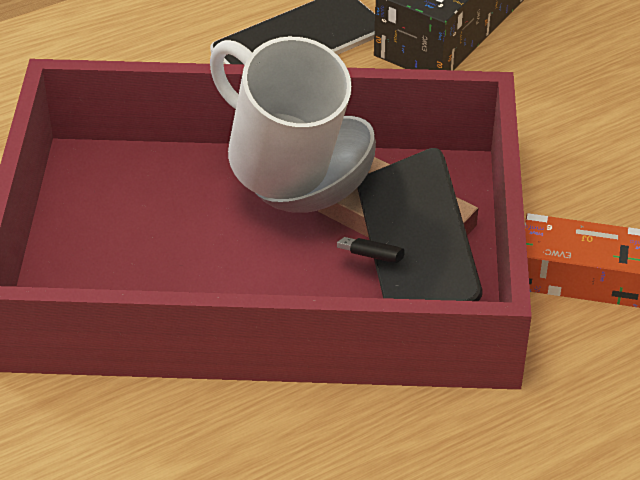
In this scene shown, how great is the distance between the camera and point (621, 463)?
1.06m

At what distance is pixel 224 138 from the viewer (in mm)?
1282

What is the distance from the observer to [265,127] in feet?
3.63

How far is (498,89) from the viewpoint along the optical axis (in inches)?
48.29

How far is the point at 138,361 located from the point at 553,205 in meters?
0.36

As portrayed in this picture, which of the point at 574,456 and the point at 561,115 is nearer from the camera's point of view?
the point at 574,456

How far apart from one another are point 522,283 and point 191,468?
0.26 m

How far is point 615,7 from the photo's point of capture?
4.676 ft

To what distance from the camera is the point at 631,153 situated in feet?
4.21

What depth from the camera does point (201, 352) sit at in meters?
1.09

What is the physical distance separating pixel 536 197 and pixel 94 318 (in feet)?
1.24

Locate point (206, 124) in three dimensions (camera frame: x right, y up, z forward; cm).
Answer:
(-9.1, 9.3, 127.2)

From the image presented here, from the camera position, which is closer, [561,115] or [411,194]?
[411,194]

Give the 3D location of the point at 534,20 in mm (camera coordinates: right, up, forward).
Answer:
(191, 195, 1411)

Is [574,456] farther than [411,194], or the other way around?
[411,194]

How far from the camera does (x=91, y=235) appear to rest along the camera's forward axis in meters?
1.21

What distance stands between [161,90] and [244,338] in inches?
10.31
